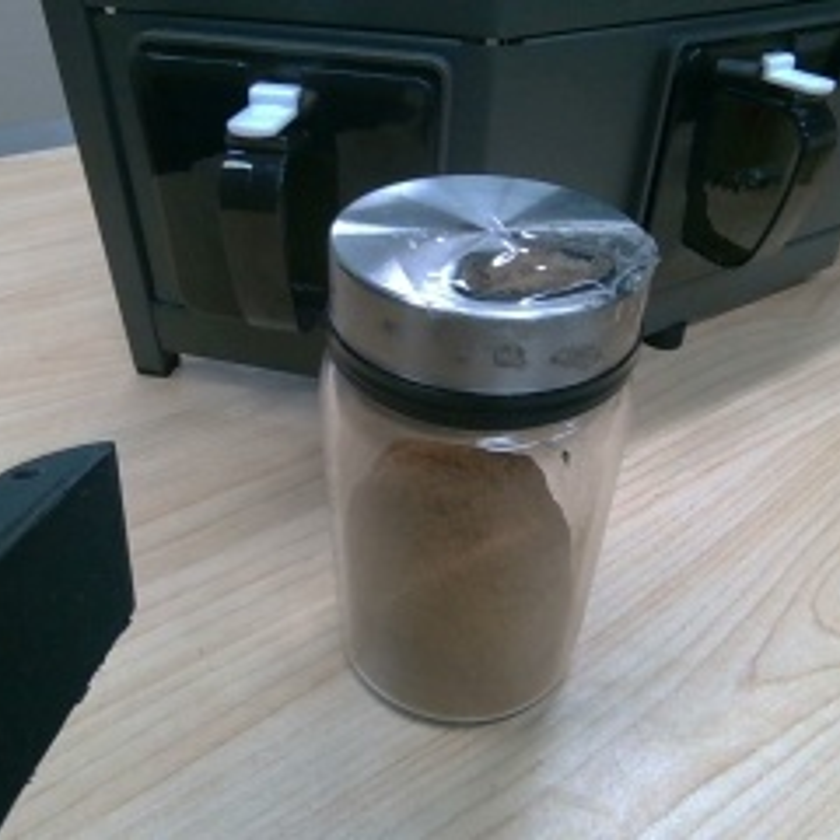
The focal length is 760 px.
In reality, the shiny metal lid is 49mm wide.
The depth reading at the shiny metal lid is 118mm.
